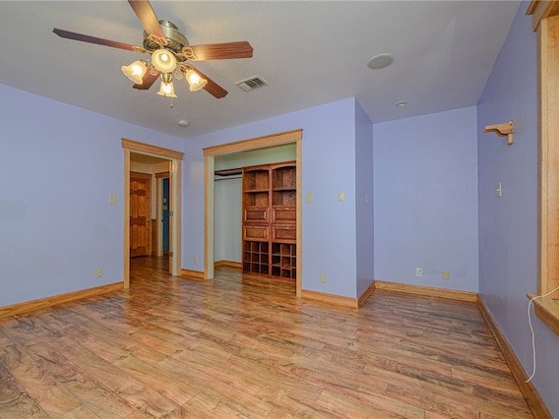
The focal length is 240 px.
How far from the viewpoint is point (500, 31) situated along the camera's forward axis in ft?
6.16

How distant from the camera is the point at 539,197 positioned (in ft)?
4.45

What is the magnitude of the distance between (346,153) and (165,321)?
279cm

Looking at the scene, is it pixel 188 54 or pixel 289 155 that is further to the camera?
pixel 289 155

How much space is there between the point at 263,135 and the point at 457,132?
2.65 meters

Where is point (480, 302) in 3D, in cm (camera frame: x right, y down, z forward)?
(237, 110, 292)

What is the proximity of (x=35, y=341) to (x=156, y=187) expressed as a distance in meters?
5.19

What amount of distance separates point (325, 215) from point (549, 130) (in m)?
2.08

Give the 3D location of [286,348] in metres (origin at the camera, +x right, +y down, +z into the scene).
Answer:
(0.06, 1.16, 2.01)

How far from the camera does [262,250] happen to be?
4575mm

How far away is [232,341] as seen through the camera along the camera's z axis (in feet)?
6.91

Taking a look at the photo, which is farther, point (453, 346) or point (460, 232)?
point (460, 232)

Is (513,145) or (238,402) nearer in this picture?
(238,402)

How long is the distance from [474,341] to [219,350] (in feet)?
7.21

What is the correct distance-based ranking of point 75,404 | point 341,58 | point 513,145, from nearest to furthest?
point 75,404 < point 513,145 < point 341,58

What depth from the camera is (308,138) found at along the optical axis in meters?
3.27

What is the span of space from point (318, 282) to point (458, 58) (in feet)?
8.97

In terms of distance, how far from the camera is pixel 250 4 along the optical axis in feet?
5.25

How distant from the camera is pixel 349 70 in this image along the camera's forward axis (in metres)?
2.36

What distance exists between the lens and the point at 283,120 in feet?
11.4

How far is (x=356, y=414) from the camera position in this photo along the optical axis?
1.36 meters

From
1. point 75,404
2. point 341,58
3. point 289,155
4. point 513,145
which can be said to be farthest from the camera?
point 289,155

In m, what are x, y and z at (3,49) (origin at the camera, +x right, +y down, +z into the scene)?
(-2.38, -1.37, 2.01)
